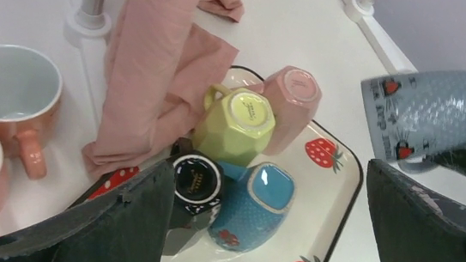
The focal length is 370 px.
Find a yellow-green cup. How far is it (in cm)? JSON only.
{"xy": [233, 131], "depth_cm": 37.8}
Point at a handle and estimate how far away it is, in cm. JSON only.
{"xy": [31, 150], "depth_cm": 31.5}
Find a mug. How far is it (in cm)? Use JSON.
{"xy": [6, 80], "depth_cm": 35.0}
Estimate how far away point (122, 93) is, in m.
0.309
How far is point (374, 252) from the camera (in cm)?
50.6
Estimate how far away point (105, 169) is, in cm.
39.1
